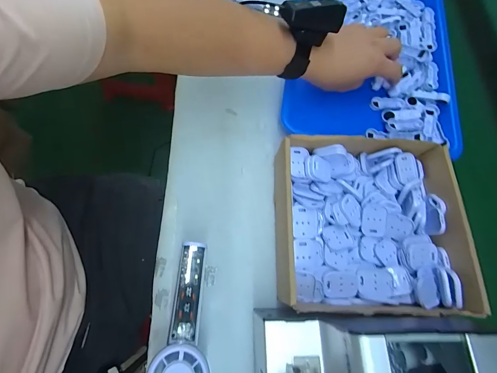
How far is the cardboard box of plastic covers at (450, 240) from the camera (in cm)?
34.2
